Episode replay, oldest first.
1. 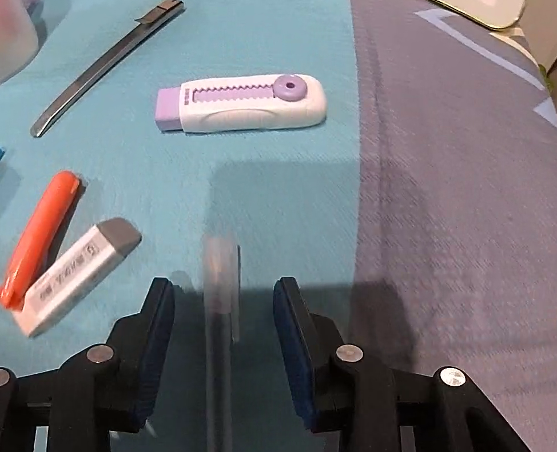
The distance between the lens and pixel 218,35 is 7.2 inches.
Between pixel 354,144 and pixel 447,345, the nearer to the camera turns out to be pixel 447,345.
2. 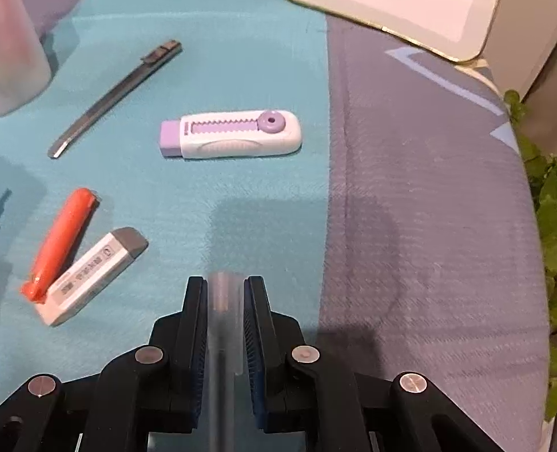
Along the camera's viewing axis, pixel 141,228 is 6.7 inches out.
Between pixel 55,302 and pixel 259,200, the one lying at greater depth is pixel 259,200.
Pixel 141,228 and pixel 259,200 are 2.5 inches apart.
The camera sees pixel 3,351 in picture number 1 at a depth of 4.4 inches.
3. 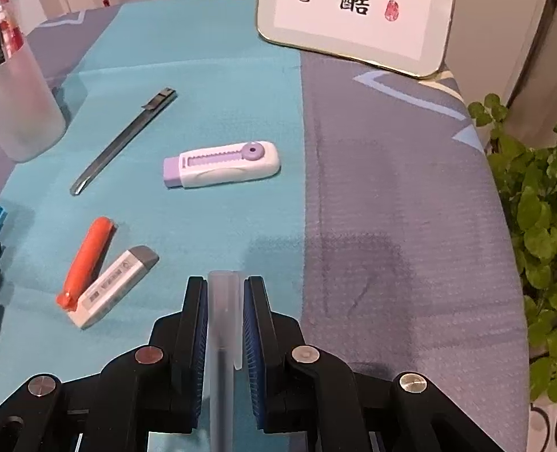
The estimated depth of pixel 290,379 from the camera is 3.1 inches.
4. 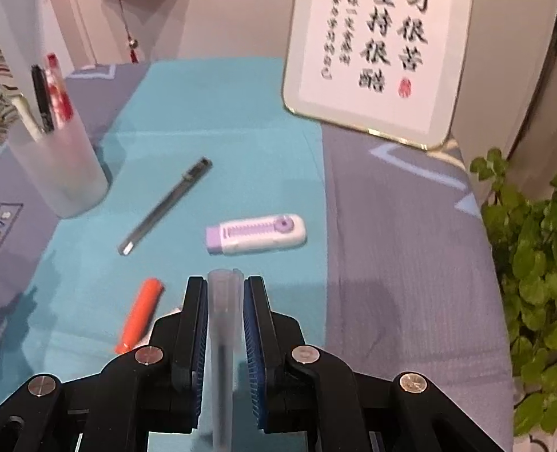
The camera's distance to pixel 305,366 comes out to 3.1 inches.
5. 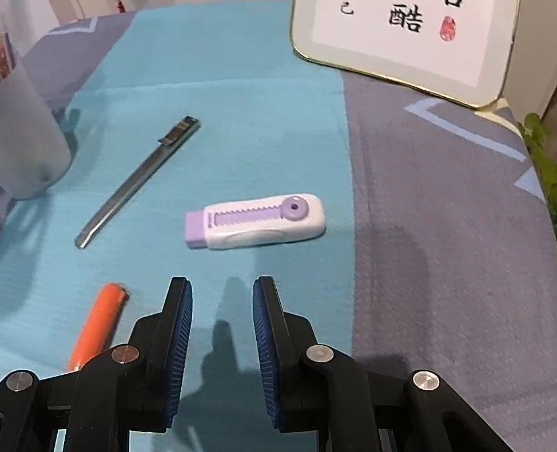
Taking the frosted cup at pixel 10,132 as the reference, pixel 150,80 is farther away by 4.4 inches.
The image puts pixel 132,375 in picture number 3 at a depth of 2.7 inches.
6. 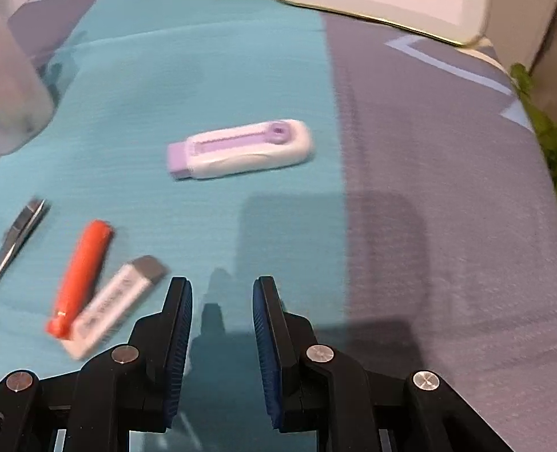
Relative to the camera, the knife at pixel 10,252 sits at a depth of 6.6 inches.
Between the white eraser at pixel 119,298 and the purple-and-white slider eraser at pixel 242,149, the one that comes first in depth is the white eraser.
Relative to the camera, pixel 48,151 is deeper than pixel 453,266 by 1.6 inches.
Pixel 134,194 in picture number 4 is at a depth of 12.5 inches.
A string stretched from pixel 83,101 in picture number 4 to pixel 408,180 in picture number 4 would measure 17.3 inches.
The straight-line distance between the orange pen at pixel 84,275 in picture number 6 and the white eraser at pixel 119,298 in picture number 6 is 0.9 inches.
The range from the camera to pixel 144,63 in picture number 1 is 6.9 inches.
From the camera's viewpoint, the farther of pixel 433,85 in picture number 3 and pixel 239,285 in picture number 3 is pixel 433,85 in picture number 3.
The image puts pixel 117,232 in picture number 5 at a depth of 8.1 inches.
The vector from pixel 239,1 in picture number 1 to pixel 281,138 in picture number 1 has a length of 4.6 inches.
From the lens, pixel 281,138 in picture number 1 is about 6.2 inches away.
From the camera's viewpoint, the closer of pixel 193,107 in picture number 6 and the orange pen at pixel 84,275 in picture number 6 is the orange pen at pixel 84,275 in picture number 6.
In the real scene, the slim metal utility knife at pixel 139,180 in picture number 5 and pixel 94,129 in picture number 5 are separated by 3.4 inches, point to point.
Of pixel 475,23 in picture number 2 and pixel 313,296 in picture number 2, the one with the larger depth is pixel 475,23 in picture number 2.
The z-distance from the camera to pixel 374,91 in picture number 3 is 11.4 inches.
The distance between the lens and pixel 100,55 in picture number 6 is 9.9 inches.
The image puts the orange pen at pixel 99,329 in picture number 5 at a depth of 6.4 inches.
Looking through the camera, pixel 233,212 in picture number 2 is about 7.1 inches away.
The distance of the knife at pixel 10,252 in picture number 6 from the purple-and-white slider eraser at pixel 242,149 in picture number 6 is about 6.1 inches.
